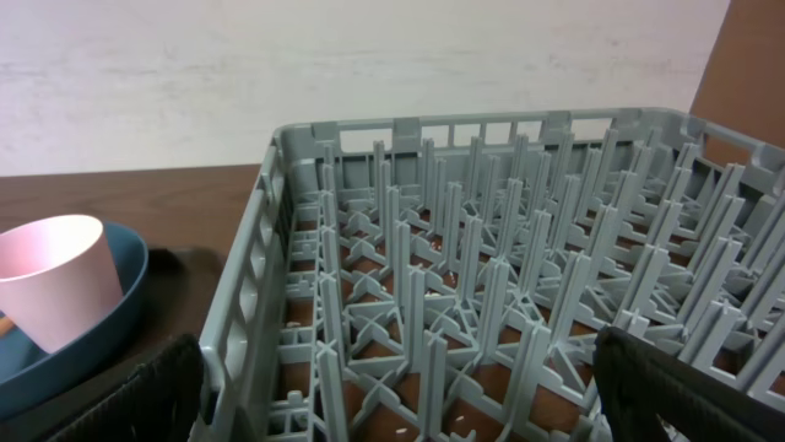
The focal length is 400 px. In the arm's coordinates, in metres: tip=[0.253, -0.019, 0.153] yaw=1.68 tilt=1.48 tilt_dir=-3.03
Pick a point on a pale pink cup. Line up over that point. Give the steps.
Pale pink cup: pixel (61, 292)
Spot straight below the gripper: below the picture
Gap right in the picture: about -0.216 m
Gap up in the picture: about 0.132 m
Picture right, in the arm's axes = (cos(yaw), sin(yaw)) = (cos(1.68), sin(1.68)) = (-0.109, 0.994)
Picture up, in the arm's axes = (-sin(yaw), cos(yaw)) = (-0.994, -0.109)
Move = gap right * picture right + gap up * picture up = -0.216 * (-0.109, 0.994) + 0.132 * (-0.994, -0.109) = (-0.108, -0.229) m
New position = tip + move = (0.253, -0.019) + (-0.108, -0.229) = (0.145, -0.248) m
Distance to move = sqrt((-0.108)^2 + (-0.229)^2) = 0.253 m
Lined up before moving (within 0.02 m)? 0.253 >= 0.02, so no
